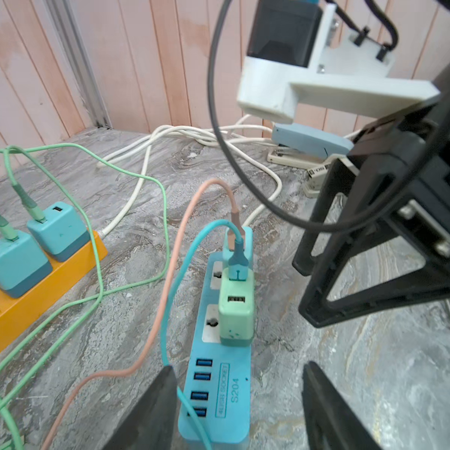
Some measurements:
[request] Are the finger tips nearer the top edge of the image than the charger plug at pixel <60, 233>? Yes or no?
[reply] no
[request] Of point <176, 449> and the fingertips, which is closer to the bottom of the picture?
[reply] point <176, 449>
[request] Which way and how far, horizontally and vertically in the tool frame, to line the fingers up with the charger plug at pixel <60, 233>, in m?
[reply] left by 0.180 metres; down by 0.029 metres
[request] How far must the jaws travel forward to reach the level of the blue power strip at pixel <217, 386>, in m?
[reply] approx. 0.052 metres
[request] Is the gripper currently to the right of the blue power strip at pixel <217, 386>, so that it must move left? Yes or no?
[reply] yes
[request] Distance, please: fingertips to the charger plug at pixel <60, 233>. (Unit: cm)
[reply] approx. 24.3 centimetres
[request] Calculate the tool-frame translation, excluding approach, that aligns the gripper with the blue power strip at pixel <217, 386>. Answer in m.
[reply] left by 0.016 metres; down by 0.088 metres
